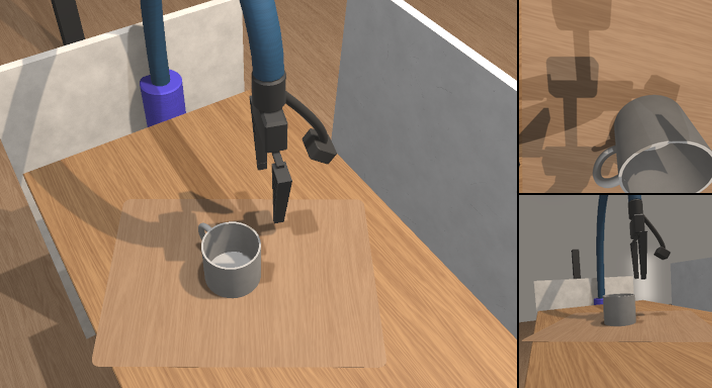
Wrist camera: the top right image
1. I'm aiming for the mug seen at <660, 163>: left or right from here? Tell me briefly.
Hmm, right.
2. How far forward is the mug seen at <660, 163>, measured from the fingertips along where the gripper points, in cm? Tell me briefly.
Approximately 8.8 centimeters.
